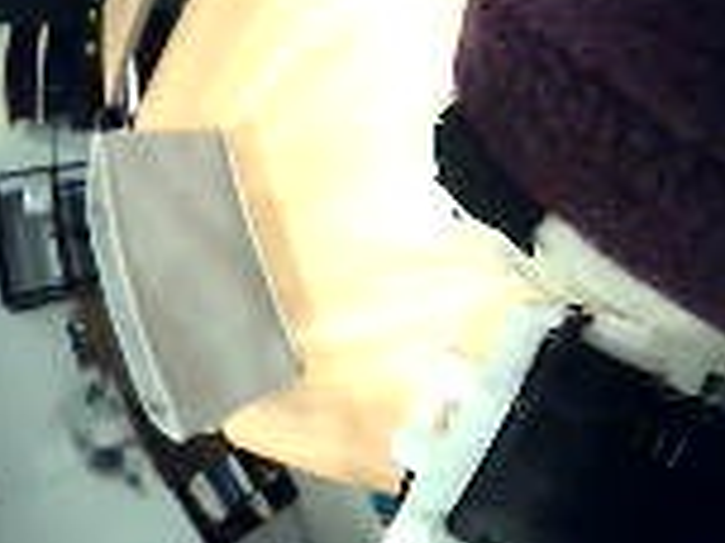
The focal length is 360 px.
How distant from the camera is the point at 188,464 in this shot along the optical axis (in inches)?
85.33

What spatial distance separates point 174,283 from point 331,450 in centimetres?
28.4

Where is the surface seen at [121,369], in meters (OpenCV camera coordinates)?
(-1.475, 0.616, 1.986)

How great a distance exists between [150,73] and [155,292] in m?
2.225

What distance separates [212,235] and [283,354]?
6.17 inches

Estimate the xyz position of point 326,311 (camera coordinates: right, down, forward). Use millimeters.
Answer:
(-37, 42, 374)

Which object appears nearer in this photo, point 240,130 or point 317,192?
point 317,192

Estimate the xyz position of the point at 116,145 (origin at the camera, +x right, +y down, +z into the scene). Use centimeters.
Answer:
(-27.0, -12.6, 33.8)

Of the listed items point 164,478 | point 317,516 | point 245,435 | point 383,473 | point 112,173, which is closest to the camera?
point 112,173

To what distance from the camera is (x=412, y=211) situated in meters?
0.266

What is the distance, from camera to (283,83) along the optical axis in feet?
1.103

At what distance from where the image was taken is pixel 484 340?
25.2cm

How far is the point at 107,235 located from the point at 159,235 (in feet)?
0.769

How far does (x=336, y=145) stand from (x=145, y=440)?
253.4 centimetres

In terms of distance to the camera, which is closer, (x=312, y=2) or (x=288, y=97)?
(x=312, y=2)

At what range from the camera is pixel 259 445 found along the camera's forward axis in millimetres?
639

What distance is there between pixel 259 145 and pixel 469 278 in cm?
28.1

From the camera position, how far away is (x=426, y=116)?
0.235m

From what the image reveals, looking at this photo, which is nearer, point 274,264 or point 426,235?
point 426,235

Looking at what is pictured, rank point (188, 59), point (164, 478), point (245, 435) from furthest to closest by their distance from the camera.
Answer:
point (164, 478) → point (245, 435) → point (188, 59)

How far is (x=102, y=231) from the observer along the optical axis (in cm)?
49.6

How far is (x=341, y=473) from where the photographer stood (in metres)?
0.460

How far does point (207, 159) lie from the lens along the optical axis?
409 millimetres
